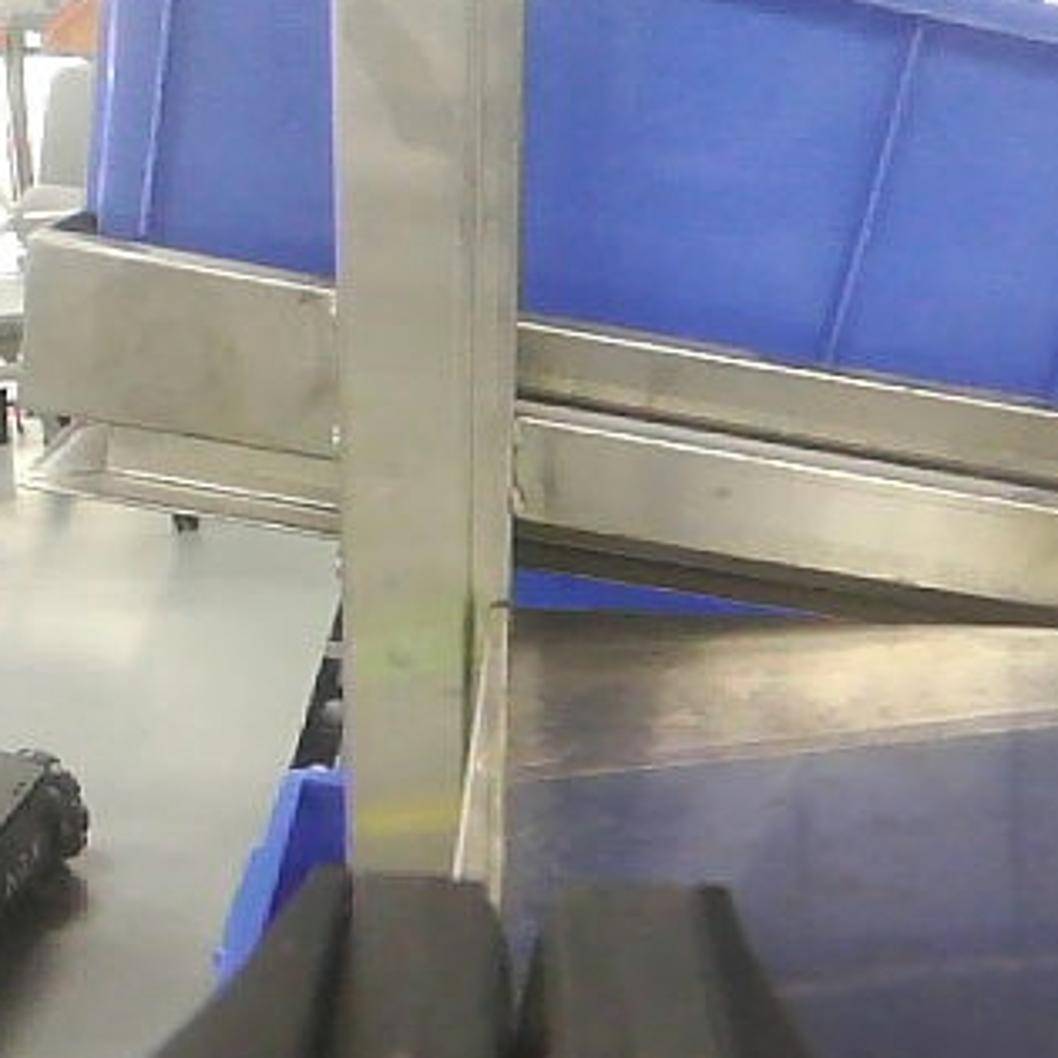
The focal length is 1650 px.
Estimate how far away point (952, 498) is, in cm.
61.2
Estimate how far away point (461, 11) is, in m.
0.547
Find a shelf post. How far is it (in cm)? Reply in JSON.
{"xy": [428, 374], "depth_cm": 58.6}
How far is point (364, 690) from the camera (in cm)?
62.4
